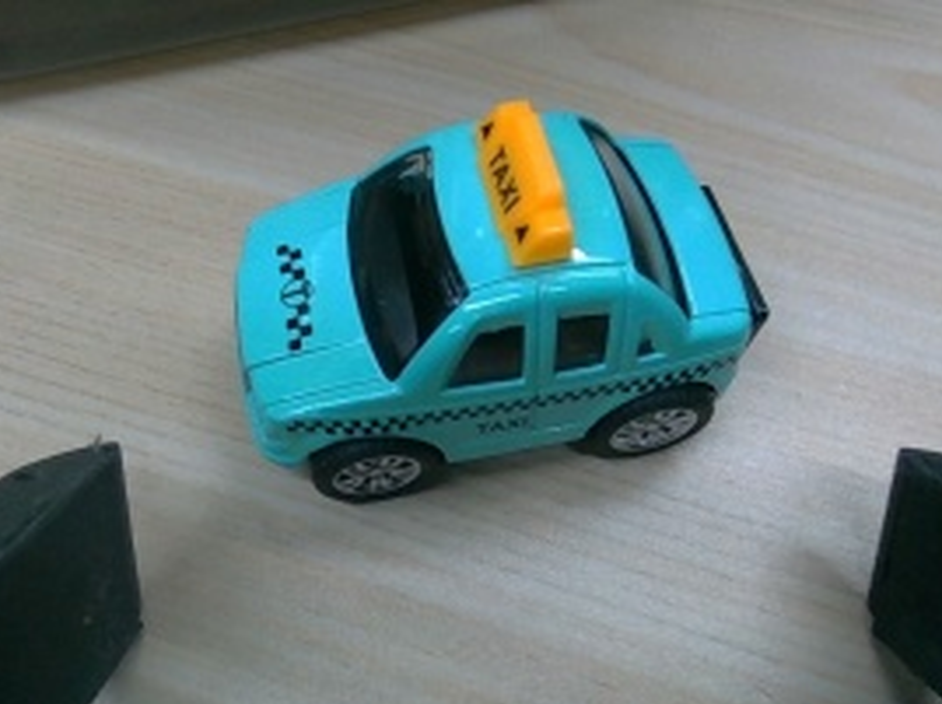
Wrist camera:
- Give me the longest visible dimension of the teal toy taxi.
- 62 mm
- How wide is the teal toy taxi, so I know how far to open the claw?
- 39 mm
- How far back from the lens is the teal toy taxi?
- 81 mm
